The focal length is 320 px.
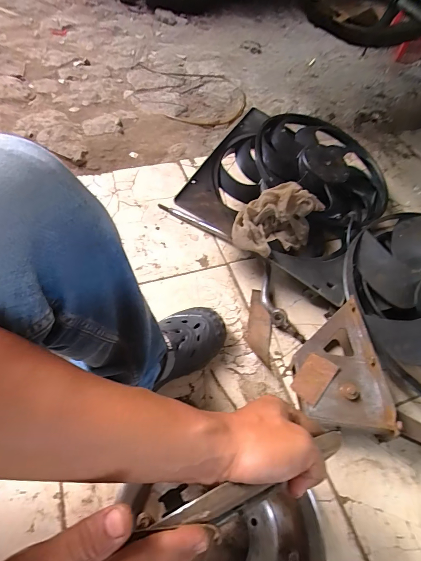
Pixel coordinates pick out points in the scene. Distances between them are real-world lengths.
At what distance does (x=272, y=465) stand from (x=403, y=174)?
0.96 meters

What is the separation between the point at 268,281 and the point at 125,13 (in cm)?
126.9

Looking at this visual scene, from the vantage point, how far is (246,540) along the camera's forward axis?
0.47 m

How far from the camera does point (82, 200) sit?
0.802 feet

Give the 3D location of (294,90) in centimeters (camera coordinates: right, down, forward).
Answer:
(28.1, -63.3, 107.8)

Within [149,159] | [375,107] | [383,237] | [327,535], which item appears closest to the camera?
[327,535]

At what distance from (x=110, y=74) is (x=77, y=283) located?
1.11 meters

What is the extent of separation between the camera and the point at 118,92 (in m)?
1.06

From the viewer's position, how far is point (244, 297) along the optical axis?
2.312 feet

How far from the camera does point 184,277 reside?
72.5cm

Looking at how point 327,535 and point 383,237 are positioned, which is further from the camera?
point 383,237

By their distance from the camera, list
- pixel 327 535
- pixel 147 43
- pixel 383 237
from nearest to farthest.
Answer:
pixel 327 535 < pixel 383 237 < pixel 147 43

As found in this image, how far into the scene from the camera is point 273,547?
456 millimetres

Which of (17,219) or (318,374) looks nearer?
(17,219)

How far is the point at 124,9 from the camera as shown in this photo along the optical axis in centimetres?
128.1

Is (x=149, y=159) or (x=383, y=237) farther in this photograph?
(x=149, y=159)

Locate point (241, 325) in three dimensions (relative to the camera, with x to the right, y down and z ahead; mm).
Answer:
(64, 94, 670)

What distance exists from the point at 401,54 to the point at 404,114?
35.0cm

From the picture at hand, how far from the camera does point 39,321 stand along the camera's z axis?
0.24 metres

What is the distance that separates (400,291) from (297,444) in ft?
1.69

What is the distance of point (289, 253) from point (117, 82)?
2.828 feet

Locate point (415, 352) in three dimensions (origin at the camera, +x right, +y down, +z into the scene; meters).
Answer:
(0.368, 0.128, 0.579)

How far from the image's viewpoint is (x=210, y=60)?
1.16 meters
